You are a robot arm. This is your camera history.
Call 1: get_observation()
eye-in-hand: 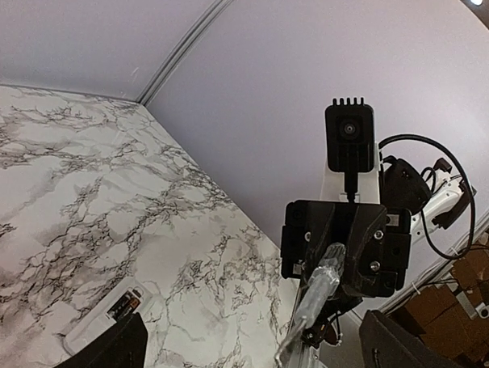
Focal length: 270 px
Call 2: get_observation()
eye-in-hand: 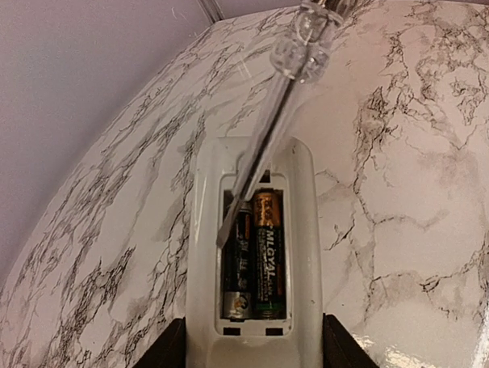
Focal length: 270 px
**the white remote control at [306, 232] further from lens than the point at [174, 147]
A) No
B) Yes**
A

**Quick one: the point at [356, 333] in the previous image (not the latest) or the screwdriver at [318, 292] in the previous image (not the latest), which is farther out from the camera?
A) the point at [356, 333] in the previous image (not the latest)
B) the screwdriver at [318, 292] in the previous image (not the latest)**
A

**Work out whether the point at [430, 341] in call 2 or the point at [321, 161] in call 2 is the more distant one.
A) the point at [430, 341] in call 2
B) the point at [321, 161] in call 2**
B

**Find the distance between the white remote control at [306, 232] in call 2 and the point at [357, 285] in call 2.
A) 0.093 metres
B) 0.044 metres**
A

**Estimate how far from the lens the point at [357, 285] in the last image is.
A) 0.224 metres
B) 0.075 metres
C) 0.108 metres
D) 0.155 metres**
D

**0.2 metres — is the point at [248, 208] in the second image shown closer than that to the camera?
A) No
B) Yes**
B

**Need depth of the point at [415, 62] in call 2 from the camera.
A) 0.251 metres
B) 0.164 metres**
A

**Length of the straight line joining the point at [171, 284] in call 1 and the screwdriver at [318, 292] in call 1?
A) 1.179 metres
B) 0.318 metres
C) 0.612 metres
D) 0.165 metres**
B

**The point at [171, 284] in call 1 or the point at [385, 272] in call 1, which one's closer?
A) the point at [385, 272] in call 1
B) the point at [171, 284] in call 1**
A

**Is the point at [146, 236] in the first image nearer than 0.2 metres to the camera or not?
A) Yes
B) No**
B

